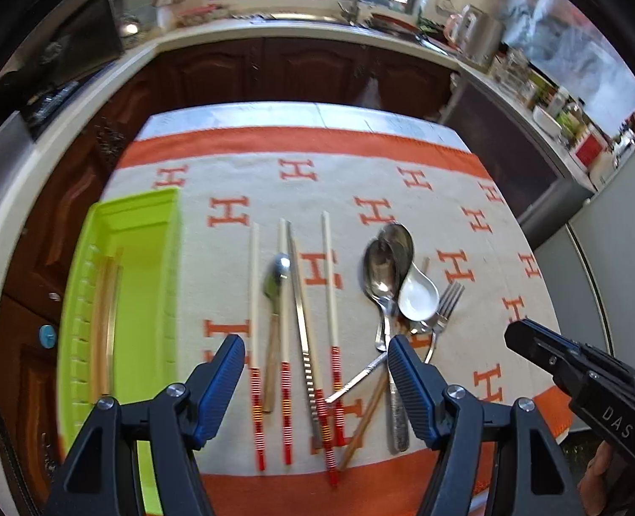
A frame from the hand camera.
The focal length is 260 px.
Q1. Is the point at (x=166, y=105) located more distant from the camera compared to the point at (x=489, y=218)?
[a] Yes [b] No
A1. a

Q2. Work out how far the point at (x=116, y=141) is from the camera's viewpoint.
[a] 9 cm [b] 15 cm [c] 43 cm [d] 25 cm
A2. c

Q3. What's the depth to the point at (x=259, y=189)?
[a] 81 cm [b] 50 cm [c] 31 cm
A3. c

